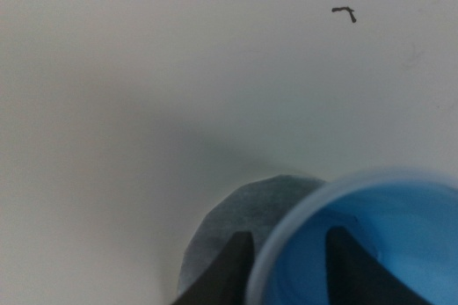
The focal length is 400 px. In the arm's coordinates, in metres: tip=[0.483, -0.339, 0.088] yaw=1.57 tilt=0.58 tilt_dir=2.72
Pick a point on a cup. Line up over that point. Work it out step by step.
Cup: pixel (413, 237)
Going straight down, the gripper lands at: (262, 252)
Gap right in the image ≈ 0.065 m
Gap up in the image ≈ 0.004 m
Image right, in the arm's axes = (cos(yaw), sin(yaw)) = (cos(1.57), sin(1.57)) = (0.001, 1.000)
Image up, in the arm's axes = (-sin(yaw), cos(yaw)) = (-1.000, 0.001)
Move = gap right × image right + gap up × image up = 0.065 × (0.001, 1.000) + 0.004 × (-1.000, 0.001) = (-0.004, 0.065) m
Target = tip + move = (0.483, -0.339) + (-0.004, 0.065) = (0.479, -0.274) m
Length of the move = √((-0.004)² + 0.065²) = 0.065 m
Lined up already (within 0.02 m)? 0.065 ≥ 0.02, so no
